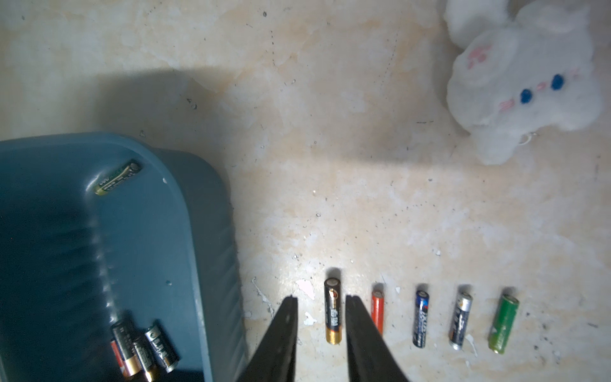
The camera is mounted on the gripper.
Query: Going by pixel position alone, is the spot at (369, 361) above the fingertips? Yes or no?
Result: no
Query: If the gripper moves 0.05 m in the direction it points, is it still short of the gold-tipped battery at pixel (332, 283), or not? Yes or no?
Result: yes
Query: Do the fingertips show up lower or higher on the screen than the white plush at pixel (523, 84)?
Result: lower
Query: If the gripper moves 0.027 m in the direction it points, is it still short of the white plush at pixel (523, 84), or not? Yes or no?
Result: yes
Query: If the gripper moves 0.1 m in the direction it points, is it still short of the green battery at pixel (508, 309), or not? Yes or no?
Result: no
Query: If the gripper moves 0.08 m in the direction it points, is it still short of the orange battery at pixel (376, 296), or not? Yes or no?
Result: no
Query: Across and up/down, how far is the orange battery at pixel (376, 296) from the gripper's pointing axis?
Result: right 4.8 cm; down 6.4 cm
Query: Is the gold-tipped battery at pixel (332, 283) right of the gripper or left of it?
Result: right
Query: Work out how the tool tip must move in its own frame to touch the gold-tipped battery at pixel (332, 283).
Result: right 1.2 cm; down 5.6 cm; forward 6.3 cm
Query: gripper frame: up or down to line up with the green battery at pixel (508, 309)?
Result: down
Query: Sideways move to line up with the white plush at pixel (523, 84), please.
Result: right 11.0 cm
